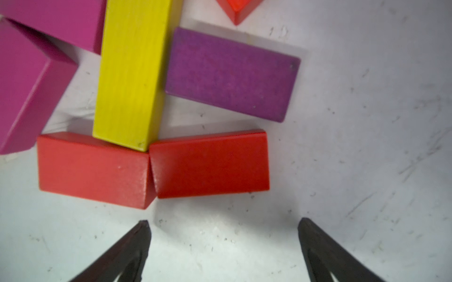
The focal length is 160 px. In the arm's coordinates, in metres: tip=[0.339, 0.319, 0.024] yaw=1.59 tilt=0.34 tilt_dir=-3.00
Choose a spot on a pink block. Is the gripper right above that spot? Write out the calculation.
Pink block: at (38, 69)
Going straight down, the gripper lands at: (224, 220)
Gap right in the image ≈ -0.094 m
Gap up in the image ≈ 0.083 m
Image right, in the arm's axes = (cos(yaw), sin(yaw)) = (cos(1.59), sin(1.59)) = (-0.019, 1.000)
Image up, in the arm's axes = (-sin(yaw), cos(yaw)) = (-1.000, -0.019)
Move = gap right × image right + gap up × image up = -0.094 × (-0.019, 1.000) + 0.083 × (-1.000, -0.019) = (-0.081, -0.096) m
New position = tip + move = (0.339, 0.319) + (-0.081, -0.096) = (0.258, 0.223) m
Length of the move = √((-0.081)² + (-0.096)²) = 0.126 m
Lined up (within 0.02 m)? 0.126 ≥ 0.02, so no
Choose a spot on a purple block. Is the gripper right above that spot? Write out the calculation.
Purple block: at (233, 75)
Going straight down, the gripper lands at: (224, 220)
Gap right in the image ≈ 0.004 m
Gap up in the image ≈ 0.080 m
Image right, in the arm's axes = (cos(yaw), sin(yaw)) = (cos(1.59), sin(1.59)) = (-0.019, 1.000)
Image up, in the arm's axes = (-sin(yaw), cos(yaw)) = (-1.000, -0.019)
Move = gap right × image right + gap up × image up = 0.004 × (-0.019, 1.000) + 0.080 × (-1.000, -0.019) = (-0.080, 0.002) m
New position = tip + move = (0.339, 0.319) + (-0.080, 0.002) = (0.259, 0.321) m
Length of the move = √((-0.080)² + 0.002²) = 0.080 m
Lined up (within 0.02 m)? 0.080 ≥ 0.02, so no
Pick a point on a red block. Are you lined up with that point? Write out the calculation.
Red block: at (217, 163)
Going straight down, the gripper lands at: (224, 220)
Gap right in the image ≈ -0.004 m
Gap up in the image ≈ 0.038 m
Image right, in the arm's axes = (cos(yaw), sin(yaw)) = (cos(1.59), sin(1.59)) = (-0.019, 1.000)
Image up, in the arm's axes = (-sin(yaw), cos(yaw)) = (-1.000, -0.019)
Move = gap right × image right + gap up × image up = -0.004 × (-0.019, 1.000) + 0.038 × (-1.000, -0.019) = (-0.038, -0.005) m
New position = tip + move = (0.339, 0.319) + (-0.038, -0.005) = (0.301, 0.314) m
Length of the move = √((-0.038)² + (-0.005)²) = 0.038 m
Lined up (within 0.02 m)? 0.038 ≥ 0.02, so no
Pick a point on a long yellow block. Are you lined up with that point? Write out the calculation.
Long yellow block: at (142, 22)
Going straight down, the gripper lands at: (224, 220)
Gap right in the image ≈ -0.039 m
Gap up in the image ≈ 0.102 m
Image right, in the arm's axes = (cos(yaw), sin(yaw)) = (cos(1.59), sin(1.59)) = (-0.019, 1.000)
Image up, in the arm's axes = (-sin(yaw), cos(yaw)) = (-1.000, -0.019)
Move = gap right × image right + gap up × image up = -0.039 × (-0.019, 1.000) + 0.102 × (-1.000, -0.019) = (-0.101, -0.041) m
New position = tip + move = (0.339, 0.319) + (-0.101, -0.041) = (0.238, 0.278) m
Length of the move = √((-0.101)² + (-0.041)²) = 0.109 m
Lined up (within 0.02 m)? 0.109 ≥ 0.02, so no
